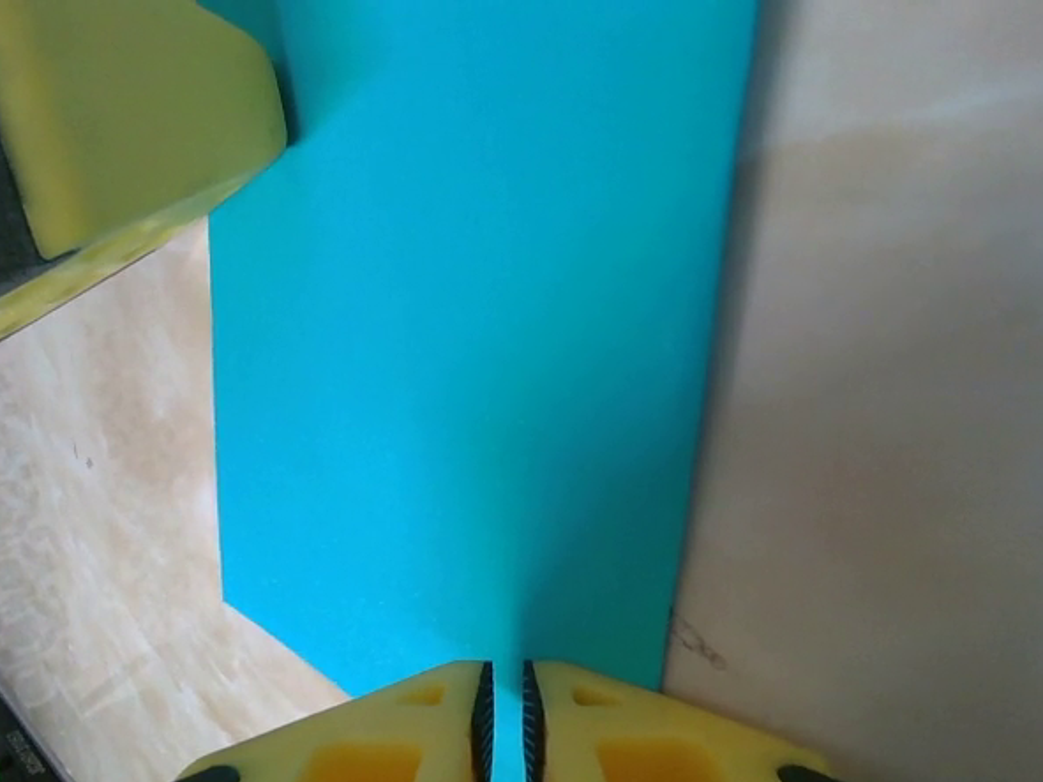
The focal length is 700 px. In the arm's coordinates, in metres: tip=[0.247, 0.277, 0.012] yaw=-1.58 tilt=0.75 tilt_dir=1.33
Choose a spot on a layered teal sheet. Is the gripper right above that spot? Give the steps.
Layered teal sheet: at (465, 283)
Spot straight below the gripper: (525, 683)
Gap right in the picture ≈ -0.009 m
Gap up in the picture ≈ 0.054 m
Picture right, in the arm's axes = (cos(yaw), sin(yaw)) = (cos(-1.58), sin(-1.58)) = (-0.009, -1.000)
Picture up, in the arm's axes = (-sin(yaw), cos(yaw)) = (1.000, -0.009)
Move = gap right × picture right + gap up × picture up = -0.009 × (-0.009, -1.000) + 0.054 × (1.000, -0.009) = (0.054, 0.009) m
Goal = tip + move = (0.247, 0.277) + (0.054, 0.009) = (0.301, 0.286) m
Length of the move = √(0.054² + 0.009²) = 0.055 m
Lined up (within 0.02 m)? 0.055 ≥ 0.02, so no
